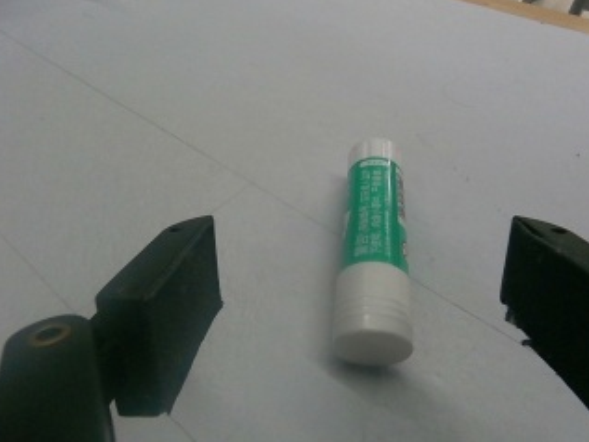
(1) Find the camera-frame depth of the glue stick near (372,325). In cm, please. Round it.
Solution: 12
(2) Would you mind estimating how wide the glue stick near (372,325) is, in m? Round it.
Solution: 0.02
